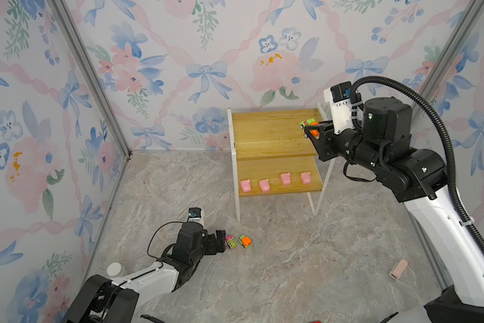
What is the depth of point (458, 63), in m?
0.877
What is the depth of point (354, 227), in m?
0.993
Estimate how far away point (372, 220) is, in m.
1.015
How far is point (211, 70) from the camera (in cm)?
97.2
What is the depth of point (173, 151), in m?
1.249
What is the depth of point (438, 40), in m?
0.882
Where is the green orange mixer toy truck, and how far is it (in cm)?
(245, 241), 93.3 cm
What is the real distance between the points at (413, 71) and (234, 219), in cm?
81.8
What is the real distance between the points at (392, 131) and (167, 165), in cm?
93.4
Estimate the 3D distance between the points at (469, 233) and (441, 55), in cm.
77.0
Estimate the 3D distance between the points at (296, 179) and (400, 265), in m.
0.422
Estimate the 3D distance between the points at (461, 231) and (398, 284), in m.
0.548
